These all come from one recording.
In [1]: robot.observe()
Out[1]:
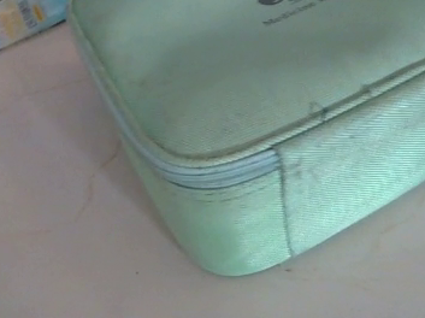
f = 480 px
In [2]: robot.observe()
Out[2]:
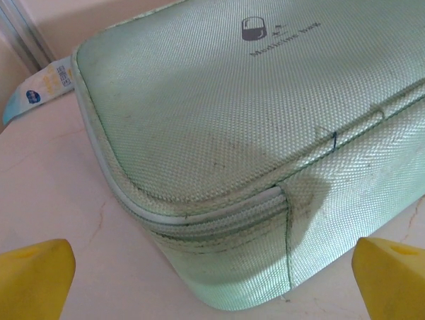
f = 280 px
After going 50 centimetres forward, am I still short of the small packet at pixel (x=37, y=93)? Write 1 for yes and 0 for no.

0

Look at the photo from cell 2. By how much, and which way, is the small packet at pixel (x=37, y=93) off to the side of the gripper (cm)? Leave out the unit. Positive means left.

23.2

